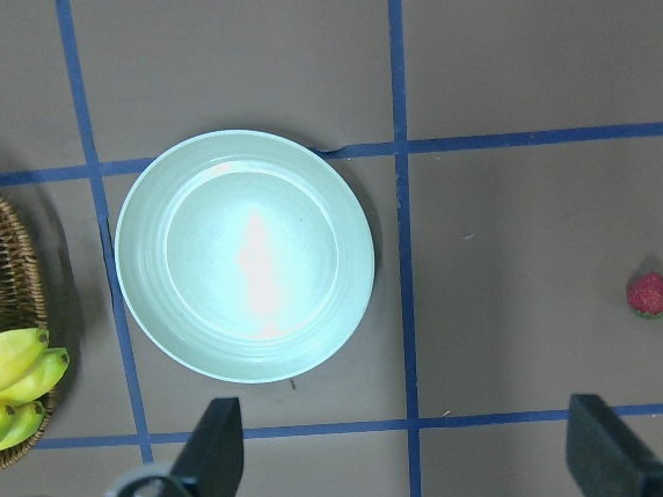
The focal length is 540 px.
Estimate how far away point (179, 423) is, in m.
0.474
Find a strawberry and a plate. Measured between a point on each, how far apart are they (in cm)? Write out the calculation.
Strawberry: at (650, 294), depth ≈ 41.6 cm
Plate: at (243, 246), depth ≈ 42.8 cm
Difference in the image plane ≈ 31.8 cm
Depth difference = 42.8 - 41.6 = 1.2 cm
Straight-line distance = √(difference in the image plane² + depth difference²) = √(31.8² + 1.2²) = 31.8 cm
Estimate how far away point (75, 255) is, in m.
0.436
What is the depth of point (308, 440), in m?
0.478
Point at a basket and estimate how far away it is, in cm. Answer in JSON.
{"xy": [14, 298], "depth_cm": 43.6}
